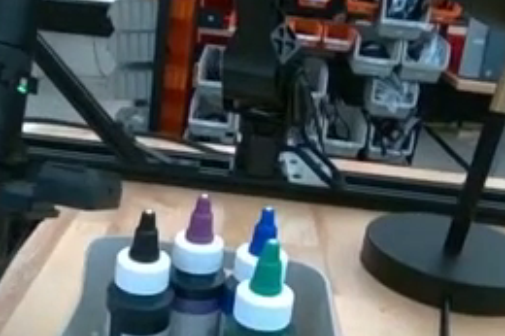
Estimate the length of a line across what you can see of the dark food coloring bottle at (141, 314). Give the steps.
True size ≈ 3.1 cm
Edges: (110, 313), (170, 316)
Size in pixels = √((170 - 110)² + (316 - 313)²) = 60 px
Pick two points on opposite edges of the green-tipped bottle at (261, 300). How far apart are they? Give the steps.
True size ≈ 2.6 cm
Edges: (236, 294), (291, 308)
Size in pixels = √((291 - 236)² + (308 - 294)²) = 57 px
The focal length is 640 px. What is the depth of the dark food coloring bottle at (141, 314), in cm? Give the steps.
Distance = focal length × true size / size in pixels = 640 × 3.1 / 60 = 33.1 cm
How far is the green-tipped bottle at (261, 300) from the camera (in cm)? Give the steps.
Distance = focal length × true size / size in pixels = 640 × 2.6 / 57 = 29.2 cm
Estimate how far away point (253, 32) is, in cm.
60.8
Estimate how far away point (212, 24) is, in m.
2.28
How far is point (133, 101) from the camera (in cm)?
268.4
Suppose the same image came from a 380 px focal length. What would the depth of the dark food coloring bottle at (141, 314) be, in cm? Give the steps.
Distance = focal length × true size / size in pixels = 380 × 3.1 / 60 = 19.6 cm
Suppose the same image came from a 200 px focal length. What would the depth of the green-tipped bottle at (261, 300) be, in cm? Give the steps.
Distance = focal length × true size / size in pixels = 200 × 2.6 / 57 = 9.1 cm
